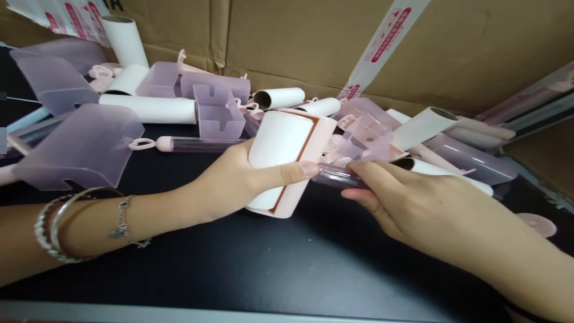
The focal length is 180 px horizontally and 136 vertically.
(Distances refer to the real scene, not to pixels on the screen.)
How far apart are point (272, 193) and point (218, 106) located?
0.721 ft

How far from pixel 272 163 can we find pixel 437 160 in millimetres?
304

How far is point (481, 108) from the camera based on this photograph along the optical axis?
1.397 feet

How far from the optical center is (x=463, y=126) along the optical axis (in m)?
0.42

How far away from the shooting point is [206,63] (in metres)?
0.29

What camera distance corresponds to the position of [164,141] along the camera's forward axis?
0.585 feet

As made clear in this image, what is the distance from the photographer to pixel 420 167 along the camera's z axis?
267mm

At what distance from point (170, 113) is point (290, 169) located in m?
0.19

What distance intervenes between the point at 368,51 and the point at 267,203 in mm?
347

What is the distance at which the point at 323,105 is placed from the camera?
0.32m

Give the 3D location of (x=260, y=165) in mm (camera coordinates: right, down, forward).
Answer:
(-22, 5, 145)

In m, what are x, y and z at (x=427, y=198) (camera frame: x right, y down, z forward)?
(0.087, 0.030, 0.132)

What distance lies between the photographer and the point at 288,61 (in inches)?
11.91

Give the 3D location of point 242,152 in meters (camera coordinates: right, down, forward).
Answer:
(-0.038, -0.010, 0.146)

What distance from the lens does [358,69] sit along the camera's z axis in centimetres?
32.5

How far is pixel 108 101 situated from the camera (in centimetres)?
17.2
